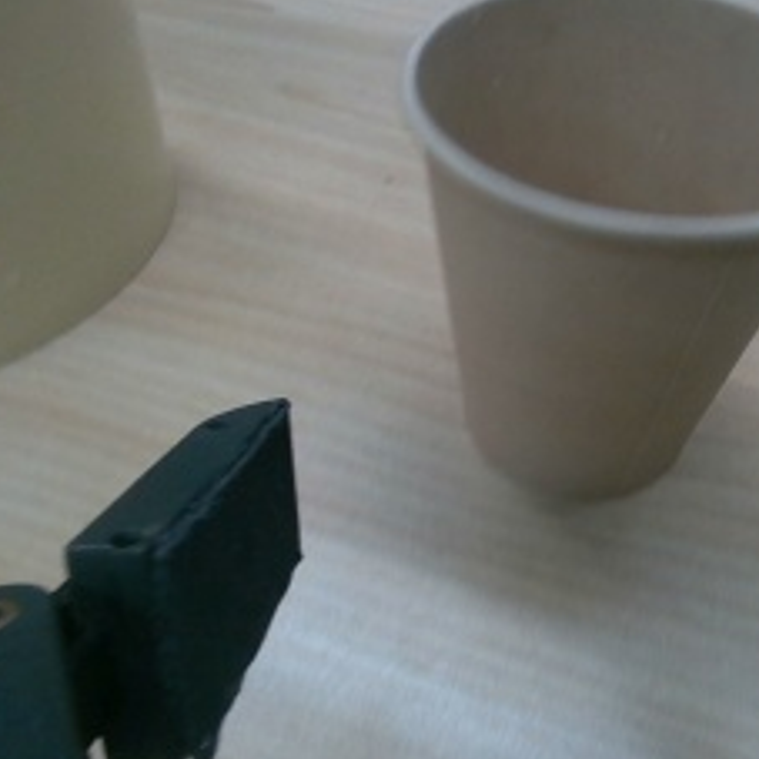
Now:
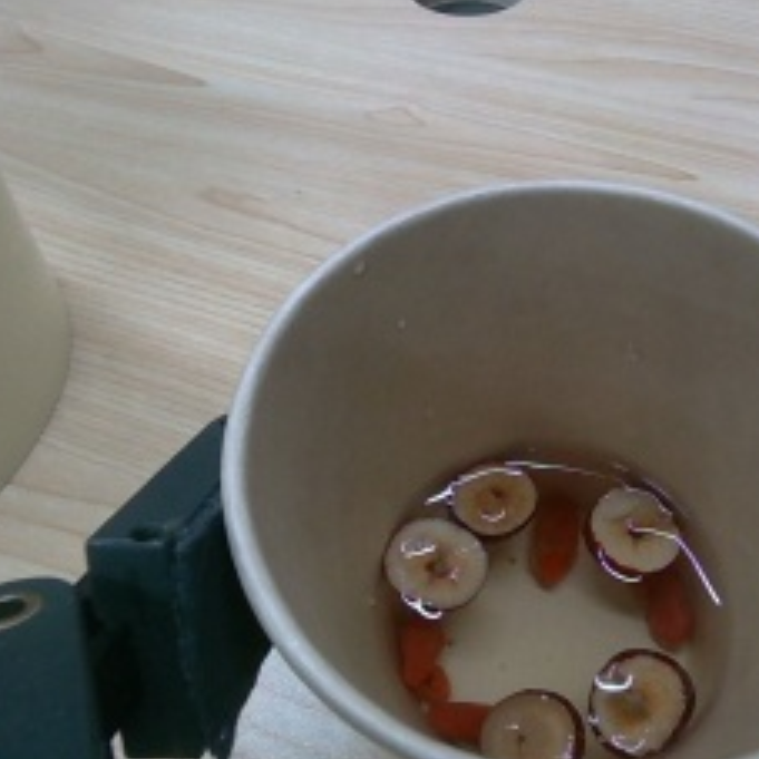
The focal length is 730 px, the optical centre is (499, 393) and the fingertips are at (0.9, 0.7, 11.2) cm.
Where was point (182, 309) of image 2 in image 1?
[268, 168]
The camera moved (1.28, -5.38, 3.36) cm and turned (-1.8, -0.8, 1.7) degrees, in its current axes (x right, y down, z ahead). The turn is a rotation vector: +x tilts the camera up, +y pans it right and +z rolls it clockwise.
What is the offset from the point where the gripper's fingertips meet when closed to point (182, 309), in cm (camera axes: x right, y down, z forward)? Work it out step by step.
Match in image 1: (268, 168)
Lens distortion: small
Corrected for the turn = (268, 168) rotated by (1.8, 0.8, -1.7) degrees = (270, 151)
Disparity in y = 151 - 309 = -158 px
Pixels from centre = 151 - 393 = -242 px
Depth = (focal length * move down - pixels from centre * move ahead) / disparity = (730 * (-5.38) - (-242) * 3.36) / (-158) = (-3927.4 - (-813.12)) / (-158) = -3114.28 / (-158) = 19.7 cm
Right of the camera = (x - centre x) * depth / focal length = (182 - 499) * 19.7 / 730 = -8.6 cm
Down from the camera = (y - centre y) * depth / focal length = (309 - 393) * 19.7 / 730 = -2.3 cm
Offset = (right, down, depth) - fingertips = (-8.6, -2.3, 19.7) - (0.9, 0.7, 11.2) = (-9.5, -3.0, 8.5) cm
Between the fingers? no
